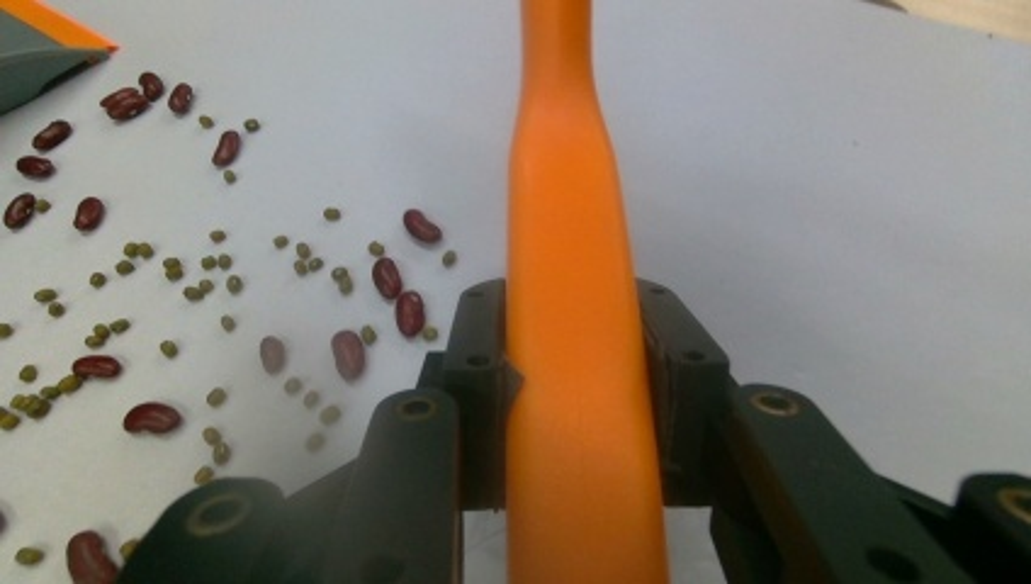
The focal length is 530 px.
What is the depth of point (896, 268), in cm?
16.4
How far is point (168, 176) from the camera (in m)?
0.203
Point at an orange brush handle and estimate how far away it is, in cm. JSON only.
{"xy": [584, 495], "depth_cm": 7.0}
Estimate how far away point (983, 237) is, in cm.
16.7
